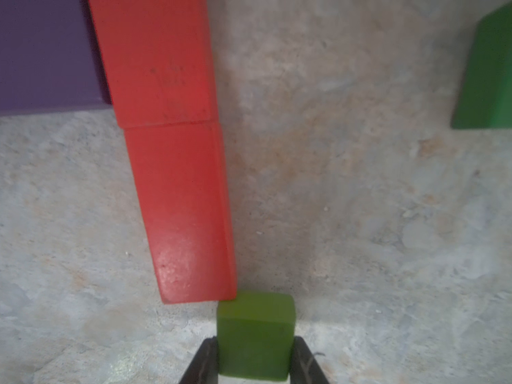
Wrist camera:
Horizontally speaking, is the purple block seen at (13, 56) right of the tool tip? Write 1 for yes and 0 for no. 0
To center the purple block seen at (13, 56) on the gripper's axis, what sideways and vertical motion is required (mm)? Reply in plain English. It's 69 millimetres to the left and 96 millimetres up.
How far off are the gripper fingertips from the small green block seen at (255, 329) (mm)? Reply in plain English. Distance from the fingertips to the small green block seen at (255, 329): 14 millimetres.
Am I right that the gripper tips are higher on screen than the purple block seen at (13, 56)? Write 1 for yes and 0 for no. 0.
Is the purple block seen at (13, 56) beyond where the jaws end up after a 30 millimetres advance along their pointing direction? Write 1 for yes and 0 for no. 0
